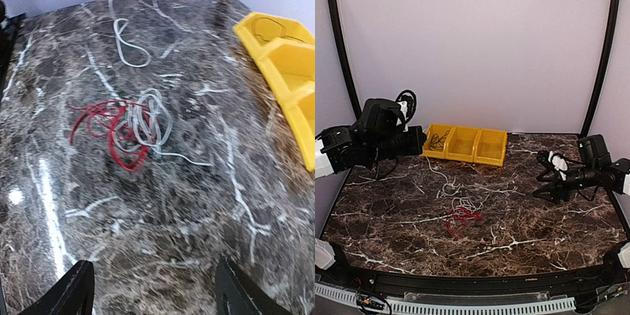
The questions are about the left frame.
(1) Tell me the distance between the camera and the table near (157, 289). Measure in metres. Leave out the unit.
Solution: 0.221
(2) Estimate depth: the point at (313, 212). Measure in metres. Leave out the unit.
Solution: 0.268
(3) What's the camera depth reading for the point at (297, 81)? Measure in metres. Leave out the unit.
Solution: 0.398
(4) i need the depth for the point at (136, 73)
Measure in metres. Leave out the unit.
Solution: 0.381
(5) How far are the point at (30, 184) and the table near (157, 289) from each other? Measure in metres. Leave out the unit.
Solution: 0.210
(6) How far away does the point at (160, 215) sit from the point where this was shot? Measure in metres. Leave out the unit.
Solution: 0.263
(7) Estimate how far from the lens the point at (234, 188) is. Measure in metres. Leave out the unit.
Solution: 0.284
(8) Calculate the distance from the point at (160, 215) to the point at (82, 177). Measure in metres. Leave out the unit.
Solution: 0.113
